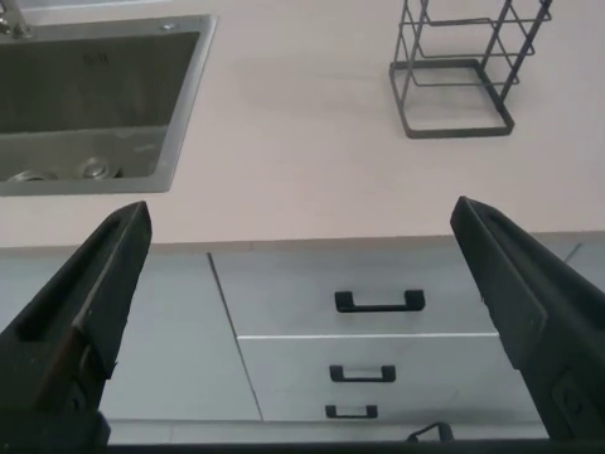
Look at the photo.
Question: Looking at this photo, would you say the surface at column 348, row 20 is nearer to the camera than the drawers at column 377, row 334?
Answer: No

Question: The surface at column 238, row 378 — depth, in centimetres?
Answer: Approx. 70.4 centimetres

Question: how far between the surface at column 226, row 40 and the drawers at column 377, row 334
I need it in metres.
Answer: Approx. 0.498 metres

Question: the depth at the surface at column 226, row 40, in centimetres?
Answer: Approx. 63.7 centimetres

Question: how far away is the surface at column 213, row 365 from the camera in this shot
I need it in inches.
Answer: Approx. 25.5 inches

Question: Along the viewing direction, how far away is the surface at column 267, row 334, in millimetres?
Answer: Approx. 561 millimetres

